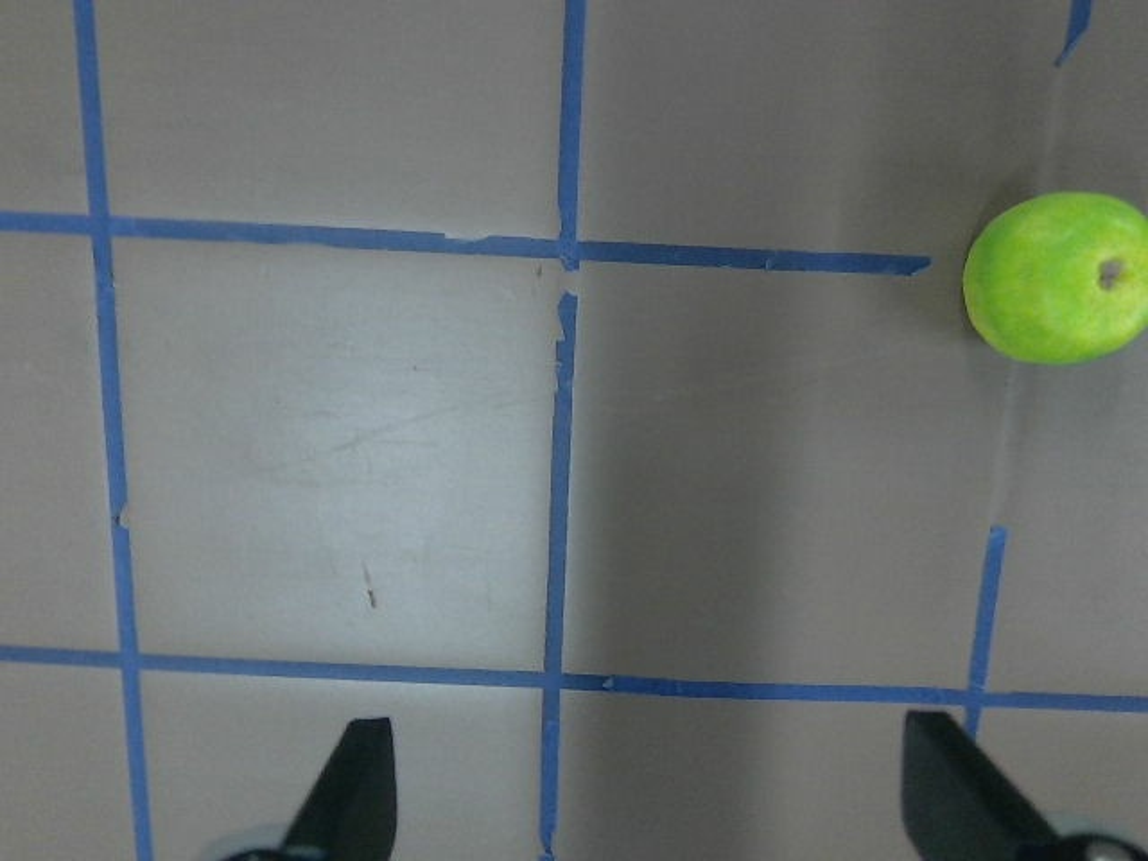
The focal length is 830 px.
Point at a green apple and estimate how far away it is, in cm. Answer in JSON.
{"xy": [1059, 268], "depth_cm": 36.6}
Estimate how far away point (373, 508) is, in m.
0.455
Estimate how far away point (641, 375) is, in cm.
43.8
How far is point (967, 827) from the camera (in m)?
0.120
